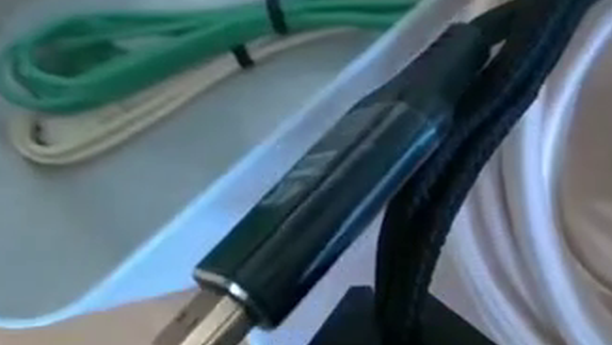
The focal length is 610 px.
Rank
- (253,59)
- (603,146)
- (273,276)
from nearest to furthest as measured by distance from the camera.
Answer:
(273,276)
(603,146)
(253,59)

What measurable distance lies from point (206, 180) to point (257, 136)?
0.075 ft

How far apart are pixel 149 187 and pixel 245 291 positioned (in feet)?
0.492

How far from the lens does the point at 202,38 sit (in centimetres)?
20.9

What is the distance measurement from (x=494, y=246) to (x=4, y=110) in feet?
0.610

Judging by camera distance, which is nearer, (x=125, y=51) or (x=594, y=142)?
(x=594, y=142)

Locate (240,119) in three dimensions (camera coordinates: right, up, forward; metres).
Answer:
(-0.022, 0.018, 0.213)

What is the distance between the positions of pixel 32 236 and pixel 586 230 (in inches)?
7.10

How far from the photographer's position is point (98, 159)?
0.220 meters

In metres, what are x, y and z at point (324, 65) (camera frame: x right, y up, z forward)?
(0.007, 0.036, 0.211)

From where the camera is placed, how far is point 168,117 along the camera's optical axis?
218mm

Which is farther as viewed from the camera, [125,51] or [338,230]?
[125,51]

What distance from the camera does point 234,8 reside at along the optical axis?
0.691 feet

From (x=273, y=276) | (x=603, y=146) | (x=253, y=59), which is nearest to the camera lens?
(x=273, y=276)

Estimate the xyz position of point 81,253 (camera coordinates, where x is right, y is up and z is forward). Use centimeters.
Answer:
(-7.6, -2.8, 20.9)

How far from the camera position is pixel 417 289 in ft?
0.289

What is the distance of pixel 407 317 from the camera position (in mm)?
88

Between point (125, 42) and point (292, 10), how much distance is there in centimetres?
5.9

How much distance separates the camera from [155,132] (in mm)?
218

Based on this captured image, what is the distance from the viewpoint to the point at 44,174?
222mm

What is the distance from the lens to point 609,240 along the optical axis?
0.615 feet

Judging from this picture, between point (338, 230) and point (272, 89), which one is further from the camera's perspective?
point (272, 89)

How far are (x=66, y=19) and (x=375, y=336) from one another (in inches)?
7.10
